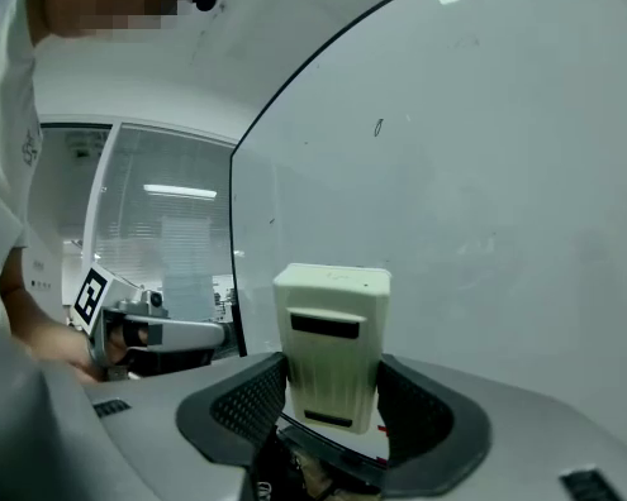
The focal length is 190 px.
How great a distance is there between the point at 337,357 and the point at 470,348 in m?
0.186

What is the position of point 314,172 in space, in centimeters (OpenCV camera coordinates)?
(0.1, -14.6, 34.8)

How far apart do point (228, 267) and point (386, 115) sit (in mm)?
1301

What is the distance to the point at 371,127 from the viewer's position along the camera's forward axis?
0.847 feet

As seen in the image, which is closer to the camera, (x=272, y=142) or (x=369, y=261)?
(x=369, y=261)

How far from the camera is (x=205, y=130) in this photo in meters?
1.303

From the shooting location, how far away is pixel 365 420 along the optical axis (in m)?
0.089

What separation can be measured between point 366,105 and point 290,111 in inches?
9.17

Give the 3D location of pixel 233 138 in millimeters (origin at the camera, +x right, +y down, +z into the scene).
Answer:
(-678, -933, 1455)

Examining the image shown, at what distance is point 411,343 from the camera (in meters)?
0.212

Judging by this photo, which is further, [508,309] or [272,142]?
[272,142]

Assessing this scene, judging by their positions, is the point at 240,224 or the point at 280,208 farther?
the point at 240,224

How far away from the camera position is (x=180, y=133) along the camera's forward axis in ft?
3.864

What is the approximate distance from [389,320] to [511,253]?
16.9cm

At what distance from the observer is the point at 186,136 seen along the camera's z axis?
47.54 inches

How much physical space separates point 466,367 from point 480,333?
0.154 ft

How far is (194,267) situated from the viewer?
1153mm

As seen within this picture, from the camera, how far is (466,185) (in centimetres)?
16.8

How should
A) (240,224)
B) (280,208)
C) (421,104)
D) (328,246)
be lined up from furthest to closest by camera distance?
1. (240,224)
2. (280,208)
3. (328,246)
4. (421,104)

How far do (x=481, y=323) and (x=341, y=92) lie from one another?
16.72 inches

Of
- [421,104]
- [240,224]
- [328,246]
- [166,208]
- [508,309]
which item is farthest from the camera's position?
[166,208]

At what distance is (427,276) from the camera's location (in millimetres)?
202

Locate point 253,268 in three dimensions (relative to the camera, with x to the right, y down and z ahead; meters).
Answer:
(-0.166, 0.050, 0.526)
